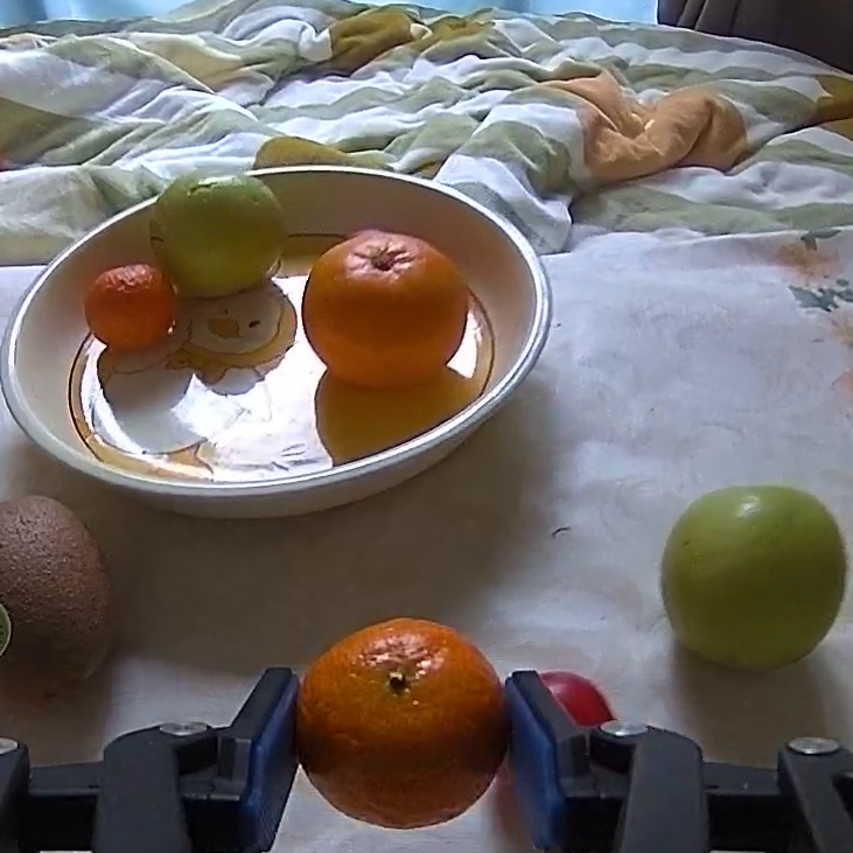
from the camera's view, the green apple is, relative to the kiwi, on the right.
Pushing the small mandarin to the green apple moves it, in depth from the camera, farther
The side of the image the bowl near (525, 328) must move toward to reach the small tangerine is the left.
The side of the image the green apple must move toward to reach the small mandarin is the right.
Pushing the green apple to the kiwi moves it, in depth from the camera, closer
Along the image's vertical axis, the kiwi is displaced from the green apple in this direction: down.
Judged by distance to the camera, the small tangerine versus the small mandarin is farther.
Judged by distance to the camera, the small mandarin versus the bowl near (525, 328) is closer.
